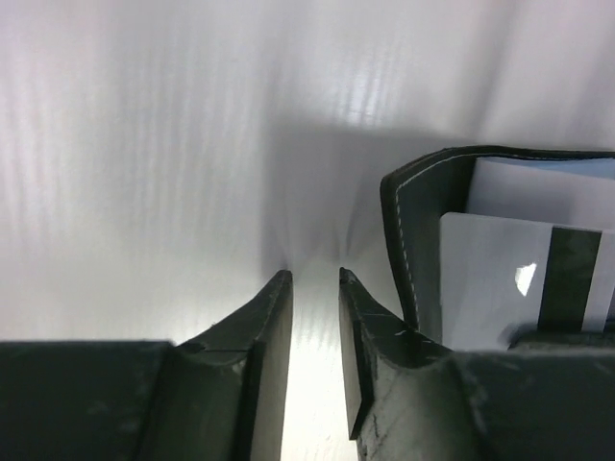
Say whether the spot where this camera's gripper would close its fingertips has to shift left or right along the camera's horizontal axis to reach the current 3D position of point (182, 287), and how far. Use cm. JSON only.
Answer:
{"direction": "left", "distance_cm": 5.0}

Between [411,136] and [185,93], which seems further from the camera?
[411,136]

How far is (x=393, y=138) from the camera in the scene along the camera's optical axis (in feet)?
0.450

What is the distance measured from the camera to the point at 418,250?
4.61 inches

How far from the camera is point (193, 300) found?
0.145 m

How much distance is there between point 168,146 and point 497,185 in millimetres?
116

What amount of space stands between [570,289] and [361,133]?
87 mm

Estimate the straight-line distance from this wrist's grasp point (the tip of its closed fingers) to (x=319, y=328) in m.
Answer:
0.030

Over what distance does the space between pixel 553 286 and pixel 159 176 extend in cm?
13.6

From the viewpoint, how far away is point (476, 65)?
0.437ft

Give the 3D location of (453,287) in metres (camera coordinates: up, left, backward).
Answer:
(-0.021, -0.051, -0.137)

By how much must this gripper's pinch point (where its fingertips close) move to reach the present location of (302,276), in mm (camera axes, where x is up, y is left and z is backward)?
(1, 5, -3)

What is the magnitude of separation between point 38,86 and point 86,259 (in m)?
0.055

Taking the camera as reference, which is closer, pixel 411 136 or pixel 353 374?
pixel 353 374

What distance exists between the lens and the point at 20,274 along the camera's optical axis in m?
0.124

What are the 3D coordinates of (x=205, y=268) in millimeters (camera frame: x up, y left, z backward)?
(-14, 40, -140)

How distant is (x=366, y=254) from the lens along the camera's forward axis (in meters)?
0.156

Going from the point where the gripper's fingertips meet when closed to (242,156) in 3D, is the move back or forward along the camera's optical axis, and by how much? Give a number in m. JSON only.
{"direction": "back", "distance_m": 0.023}

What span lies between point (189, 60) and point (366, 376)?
0.325 ft

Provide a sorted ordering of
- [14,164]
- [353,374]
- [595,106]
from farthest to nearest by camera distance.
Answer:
1. [595,106]
2. [14,164]
3. [353,374]

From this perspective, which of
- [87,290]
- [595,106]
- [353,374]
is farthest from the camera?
[595,106]

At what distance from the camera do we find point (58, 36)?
0.100m

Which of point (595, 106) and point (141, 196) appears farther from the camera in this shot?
point (595, 106)

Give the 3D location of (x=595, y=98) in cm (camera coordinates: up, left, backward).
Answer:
(5.5, -11.6, -15.2)

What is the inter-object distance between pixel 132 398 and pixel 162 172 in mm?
102

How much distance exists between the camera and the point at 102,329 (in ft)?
0.459

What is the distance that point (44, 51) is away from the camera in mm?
100
